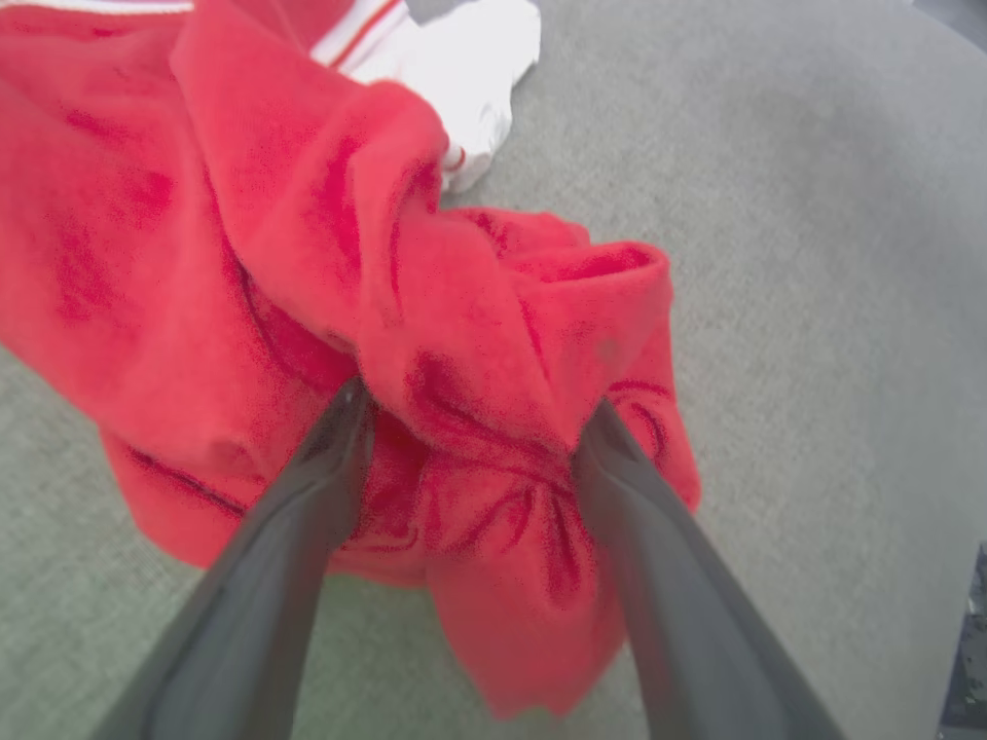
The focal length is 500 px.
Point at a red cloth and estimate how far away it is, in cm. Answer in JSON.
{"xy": [154, 191], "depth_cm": 11.7}
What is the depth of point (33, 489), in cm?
11.1
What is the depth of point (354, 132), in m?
0.10
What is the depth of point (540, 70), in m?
0.23
